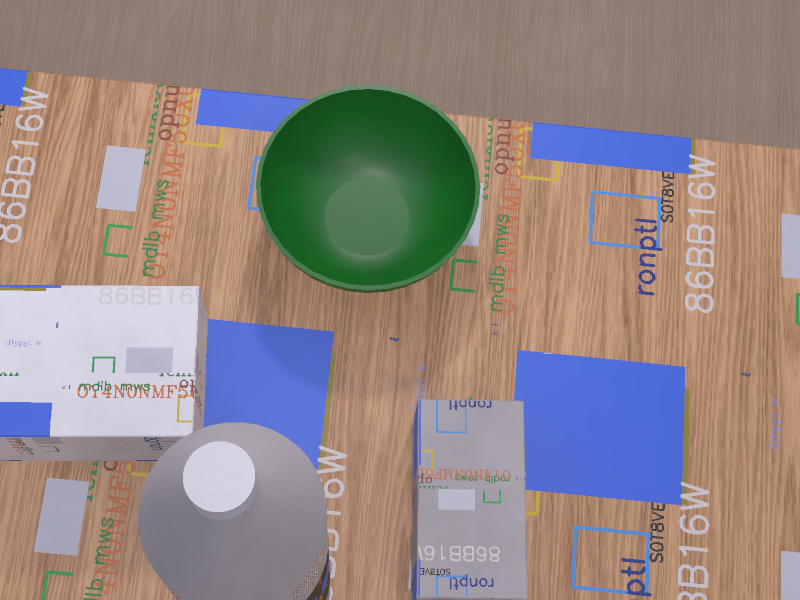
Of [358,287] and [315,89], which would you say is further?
[315,89]

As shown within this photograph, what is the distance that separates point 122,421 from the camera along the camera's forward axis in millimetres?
849

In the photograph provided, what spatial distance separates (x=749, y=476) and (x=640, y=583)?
10.2cm

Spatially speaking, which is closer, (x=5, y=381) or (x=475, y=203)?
(x=5, y=381)

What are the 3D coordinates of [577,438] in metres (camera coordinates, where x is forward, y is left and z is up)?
(0.922, -0.115, -0.090)

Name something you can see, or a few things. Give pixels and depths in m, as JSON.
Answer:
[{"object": "bowl", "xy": [368, 188], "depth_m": 0.971}]

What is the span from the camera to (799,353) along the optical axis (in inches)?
37.30

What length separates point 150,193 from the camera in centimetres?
96.8

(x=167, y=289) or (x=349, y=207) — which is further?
(x=349, y=207)

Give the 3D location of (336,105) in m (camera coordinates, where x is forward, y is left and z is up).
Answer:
(0.948, 0.042, 0.130)

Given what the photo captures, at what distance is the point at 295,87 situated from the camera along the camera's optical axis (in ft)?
5.83

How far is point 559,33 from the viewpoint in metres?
1.82

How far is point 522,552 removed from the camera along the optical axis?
818 millimetres

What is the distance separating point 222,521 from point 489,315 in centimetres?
38.1

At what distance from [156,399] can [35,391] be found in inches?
2.86

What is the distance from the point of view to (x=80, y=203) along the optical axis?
3.161 ft

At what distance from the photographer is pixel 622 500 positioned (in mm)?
909

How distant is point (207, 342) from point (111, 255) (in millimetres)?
90
